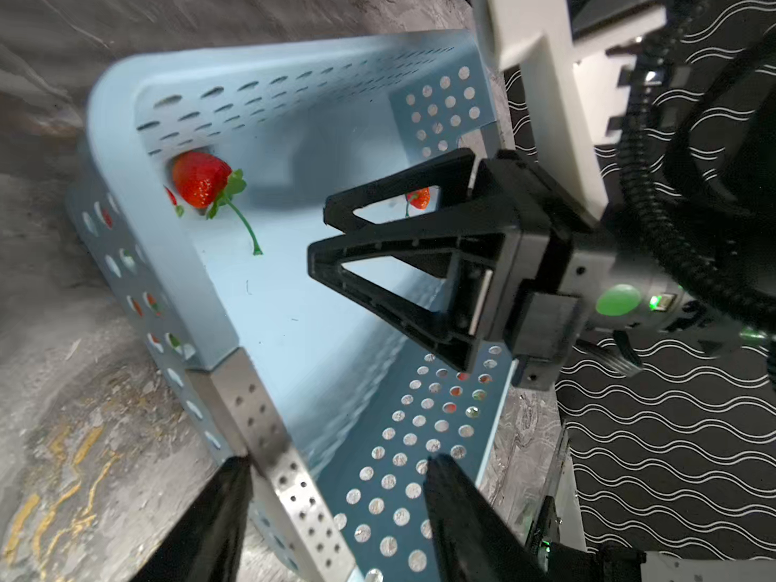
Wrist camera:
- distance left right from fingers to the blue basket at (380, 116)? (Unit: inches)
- right by 1.3 in
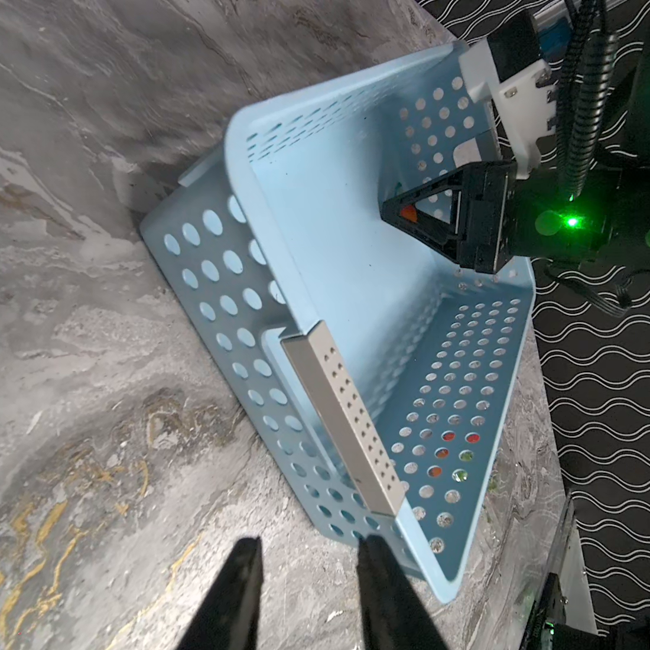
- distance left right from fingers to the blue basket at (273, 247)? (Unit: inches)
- left by 0.5 in
